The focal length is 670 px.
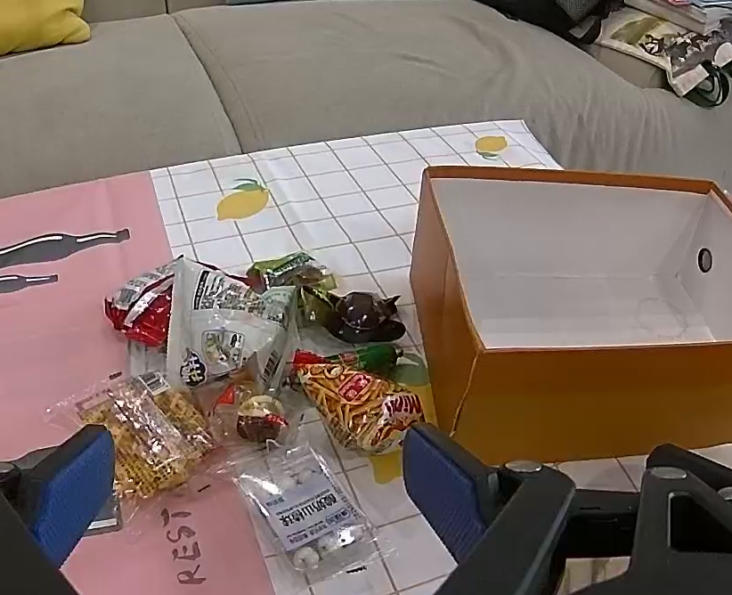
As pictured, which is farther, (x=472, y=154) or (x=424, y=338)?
(x=472, y=154)

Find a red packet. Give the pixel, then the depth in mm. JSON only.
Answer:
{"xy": [142, 307], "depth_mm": 513}

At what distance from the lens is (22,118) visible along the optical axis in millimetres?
809

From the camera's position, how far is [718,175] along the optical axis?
3.784 feet

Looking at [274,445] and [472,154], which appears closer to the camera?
[274,445]

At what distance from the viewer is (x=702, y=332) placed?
22.93 inches

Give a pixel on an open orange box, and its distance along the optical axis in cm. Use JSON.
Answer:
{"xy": [610, 387], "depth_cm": 41.5}

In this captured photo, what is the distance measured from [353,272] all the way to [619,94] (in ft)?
2.30

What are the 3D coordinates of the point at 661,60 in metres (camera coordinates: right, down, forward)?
(0.564, -0.428, 1.094)

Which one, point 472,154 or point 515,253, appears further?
point 472,154

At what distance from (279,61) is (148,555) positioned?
2.630 feet

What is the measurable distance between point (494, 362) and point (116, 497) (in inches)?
10.31

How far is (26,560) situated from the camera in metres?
0.07

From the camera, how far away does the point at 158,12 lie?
4.101 feet

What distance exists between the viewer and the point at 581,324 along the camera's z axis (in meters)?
0.58

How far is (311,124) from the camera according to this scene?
85.8 cm

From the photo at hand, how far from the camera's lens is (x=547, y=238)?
593 millimetres

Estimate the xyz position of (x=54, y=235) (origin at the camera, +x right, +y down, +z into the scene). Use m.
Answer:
(-0.319, -0.064, 0.629)

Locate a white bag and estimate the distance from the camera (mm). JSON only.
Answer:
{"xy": [222, 329], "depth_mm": 463}

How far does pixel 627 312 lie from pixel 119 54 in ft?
2.83
